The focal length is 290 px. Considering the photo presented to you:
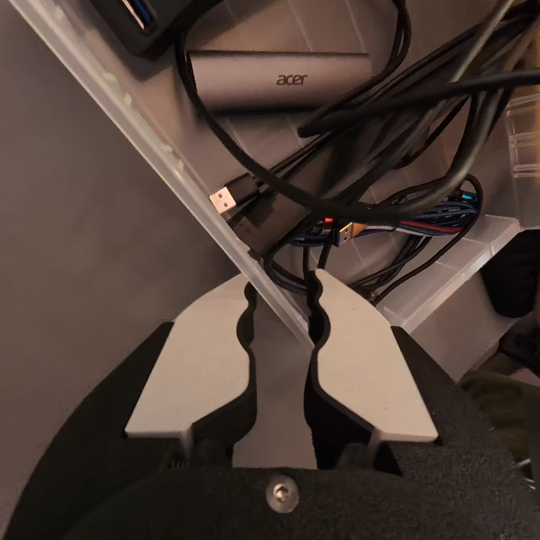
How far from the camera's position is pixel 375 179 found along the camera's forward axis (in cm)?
11.8

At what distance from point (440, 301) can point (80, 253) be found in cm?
23.8

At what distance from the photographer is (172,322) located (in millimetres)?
94

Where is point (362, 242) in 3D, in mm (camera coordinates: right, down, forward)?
(79, -22, 241)

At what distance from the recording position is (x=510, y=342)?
1.719 meters

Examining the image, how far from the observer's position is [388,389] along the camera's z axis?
69 mm

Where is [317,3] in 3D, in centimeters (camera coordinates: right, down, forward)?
(2.9, -15.6, 18.2)

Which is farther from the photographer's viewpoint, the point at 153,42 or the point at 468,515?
the point at 153,42

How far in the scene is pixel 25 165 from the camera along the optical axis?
15.4 cm

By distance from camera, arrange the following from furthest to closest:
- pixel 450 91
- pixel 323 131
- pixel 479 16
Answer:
1. pixel 479 16
2. pixel 323 131
3. pixel 450 91

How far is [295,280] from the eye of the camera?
19.4 cm

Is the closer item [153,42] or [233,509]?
[233,509]

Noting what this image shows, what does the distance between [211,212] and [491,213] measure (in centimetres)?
25.6

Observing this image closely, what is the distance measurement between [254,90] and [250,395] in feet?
0.536

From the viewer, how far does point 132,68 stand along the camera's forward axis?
0.160 meters

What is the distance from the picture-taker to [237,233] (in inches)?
7.35

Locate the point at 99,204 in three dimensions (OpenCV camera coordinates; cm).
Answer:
(-9.4, -3.5, 16.9)

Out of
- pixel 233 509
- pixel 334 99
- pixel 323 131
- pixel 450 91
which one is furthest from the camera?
pixel 334 99

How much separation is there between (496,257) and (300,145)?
237 mm

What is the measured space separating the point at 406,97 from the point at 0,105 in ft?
0.581

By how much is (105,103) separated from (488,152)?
262 mm

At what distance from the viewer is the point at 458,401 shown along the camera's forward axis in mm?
65

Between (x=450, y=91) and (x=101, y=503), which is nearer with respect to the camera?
(x=101, y=503)
